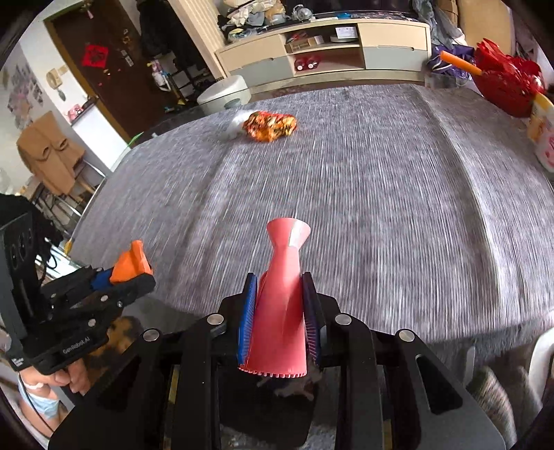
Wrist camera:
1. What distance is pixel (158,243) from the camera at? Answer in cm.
I'd estimate 24.7cm.
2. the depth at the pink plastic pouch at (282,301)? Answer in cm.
10.0cm, roughly.
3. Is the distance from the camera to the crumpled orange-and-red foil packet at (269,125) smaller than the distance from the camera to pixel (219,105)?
Yes.
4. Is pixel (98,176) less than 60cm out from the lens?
No.
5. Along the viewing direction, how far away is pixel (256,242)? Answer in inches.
The camera is 7.8in from pixel (256,242).
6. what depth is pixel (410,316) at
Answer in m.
0.121m or so.
